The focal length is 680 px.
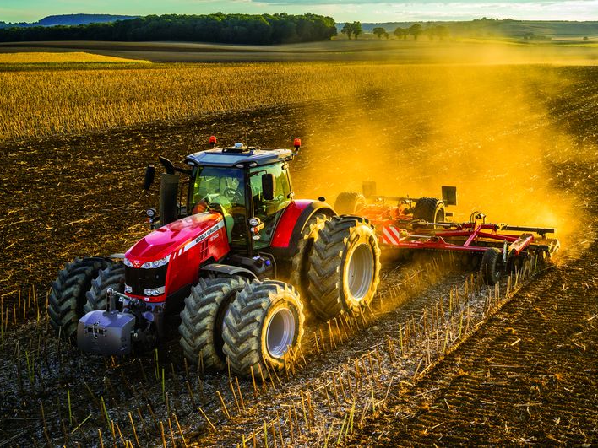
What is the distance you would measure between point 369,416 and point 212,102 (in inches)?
1097

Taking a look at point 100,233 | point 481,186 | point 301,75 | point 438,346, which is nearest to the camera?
point 438,346

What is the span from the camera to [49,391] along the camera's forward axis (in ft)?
24.6

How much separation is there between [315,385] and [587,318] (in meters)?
4.08

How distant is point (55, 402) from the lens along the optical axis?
727 centimetres

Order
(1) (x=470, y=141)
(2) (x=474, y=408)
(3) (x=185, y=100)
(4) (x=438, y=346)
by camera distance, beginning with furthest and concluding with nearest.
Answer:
1. (3) (x=185, y=100)
2. (1) (x=470, y=141)
3. (4) (x=438, y=346)
4. (2) (x=474, y=408)

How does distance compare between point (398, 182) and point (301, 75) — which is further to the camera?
point (301, 75)

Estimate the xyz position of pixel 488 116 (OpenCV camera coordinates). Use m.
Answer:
(8.26, -4.67, 29.48)

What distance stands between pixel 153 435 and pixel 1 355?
3.06 metres

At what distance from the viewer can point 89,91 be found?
3428 cm

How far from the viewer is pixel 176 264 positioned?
7.48 m

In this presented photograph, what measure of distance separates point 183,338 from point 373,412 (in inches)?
84.0

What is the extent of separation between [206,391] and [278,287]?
1.35m

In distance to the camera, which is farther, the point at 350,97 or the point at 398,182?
the point at 350,97

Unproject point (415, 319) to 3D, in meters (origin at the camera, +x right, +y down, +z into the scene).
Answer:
(1.59, 1.31, 9.25)

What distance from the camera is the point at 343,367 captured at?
7.76 m

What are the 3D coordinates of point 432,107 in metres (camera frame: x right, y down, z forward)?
(6.49, -5.65, 32.80)

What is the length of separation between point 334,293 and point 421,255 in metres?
3.65

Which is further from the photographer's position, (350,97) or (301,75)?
(301,75)

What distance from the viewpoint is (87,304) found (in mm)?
7756

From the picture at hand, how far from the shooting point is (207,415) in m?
6.78

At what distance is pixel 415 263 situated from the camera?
38.6 ft

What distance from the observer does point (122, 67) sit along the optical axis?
53254mm
